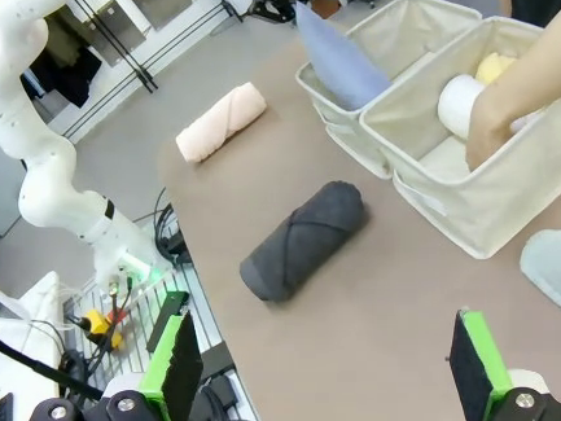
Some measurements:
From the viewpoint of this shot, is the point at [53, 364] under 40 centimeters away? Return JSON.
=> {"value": false}
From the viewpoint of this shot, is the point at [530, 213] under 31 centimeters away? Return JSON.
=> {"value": false}
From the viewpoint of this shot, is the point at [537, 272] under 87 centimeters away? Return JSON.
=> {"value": true}
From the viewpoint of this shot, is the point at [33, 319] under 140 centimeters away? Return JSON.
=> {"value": true}
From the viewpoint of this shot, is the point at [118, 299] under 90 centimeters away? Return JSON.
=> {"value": false}
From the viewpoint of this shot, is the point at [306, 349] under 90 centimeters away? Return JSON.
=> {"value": true}
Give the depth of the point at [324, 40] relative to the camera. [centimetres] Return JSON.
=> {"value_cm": 69.3}
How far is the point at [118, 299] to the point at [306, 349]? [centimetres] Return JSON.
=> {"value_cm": 65.2}
